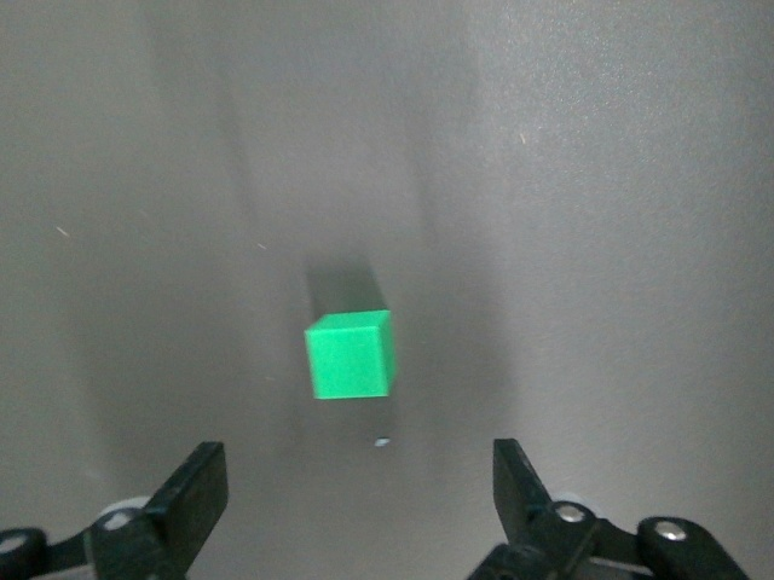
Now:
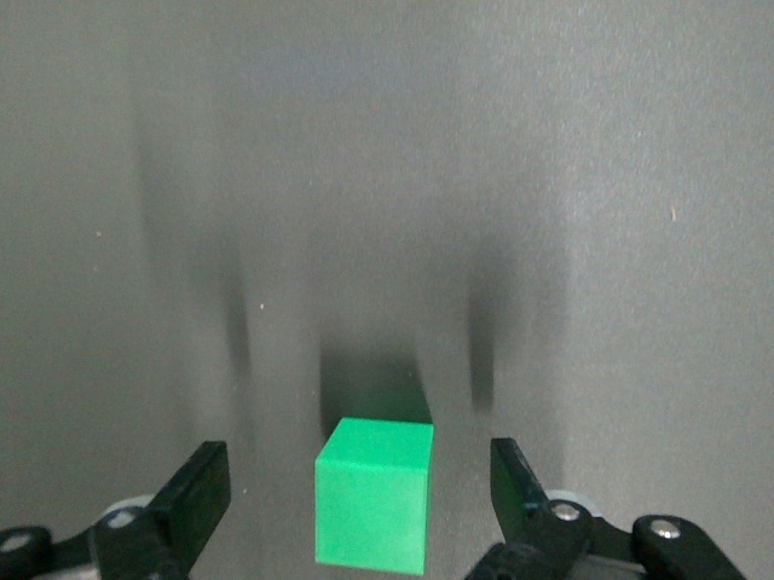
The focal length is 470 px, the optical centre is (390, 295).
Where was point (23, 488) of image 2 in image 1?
[121, 400]
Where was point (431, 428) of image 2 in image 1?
[388, 311]
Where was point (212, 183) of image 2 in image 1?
[217, 164]
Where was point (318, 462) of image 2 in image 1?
[307, 332]
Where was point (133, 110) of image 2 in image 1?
[156, 122]
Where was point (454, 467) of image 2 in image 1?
[408, 336]
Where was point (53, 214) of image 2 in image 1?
[113, 203]
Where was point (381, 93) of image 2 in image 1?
[320, 86]
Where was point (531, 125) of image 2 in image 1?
[422, 92]
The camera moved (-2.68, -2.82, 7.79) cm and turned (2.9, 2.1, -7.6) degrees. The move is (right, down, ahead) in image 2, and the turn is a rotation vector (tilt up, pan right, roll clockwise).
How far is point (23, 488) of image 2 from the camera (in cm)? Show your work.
In image 1: (121, 400)
Lens distortion: small
Corrected for the turn = (121, 400) rotated by (-2.9, -2.1, 7.6) degrees = (81, 389)
Shift in y = 389 − 488 = -99 px
Pixels from centre = 389 − 295 = 94 px
Depth = (focal length × move down − pixels from centre × move ahead) / shift = (470 × (-2.82) − 94 × 7.79) / (-99) = (-1325.4 − 732.26) / (-99) = -2057.66 / (-99) = 20.8 cm
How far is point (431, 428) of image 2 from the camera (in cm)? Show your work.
In image 1: (388, 311)
Lens distortion: small
Corrected for the turn = (388, 311) rotated by (-2.9, -2.1, 7.6) degrees = (367, 333)
Shift in y = 333 − 428 = -95 px
Pixels from centre = 333 − 295 = 38 px
Depth = (focal length × move down − pixels from centre × move ahead) / shift = (470 × (-2.82) − 38 × 7.79) / (-95) = (-1325.4 − 296.02) / (-95) = -1621.42 / (-95) = 17.1 cm
